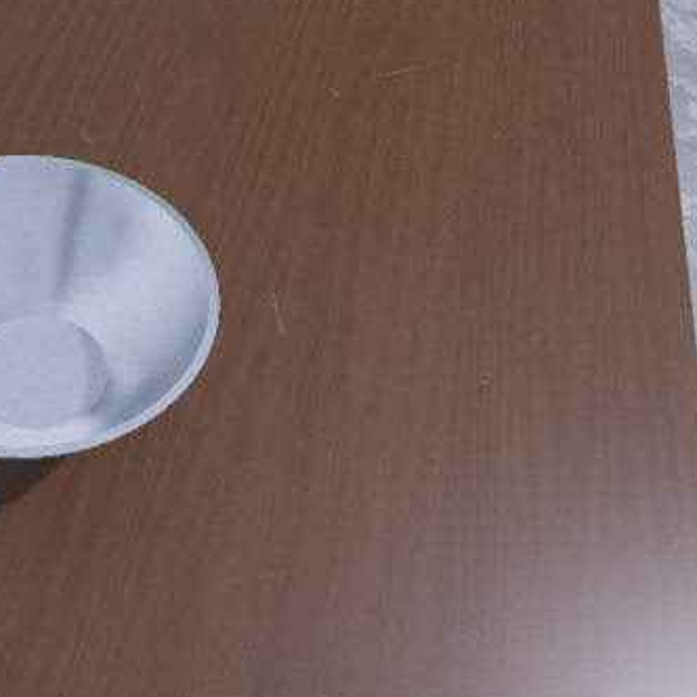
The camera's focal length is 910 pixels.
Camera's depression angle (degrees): 52
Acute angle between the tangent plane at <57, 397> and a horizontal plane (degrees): 0
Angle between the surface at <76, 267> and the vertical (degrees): 38
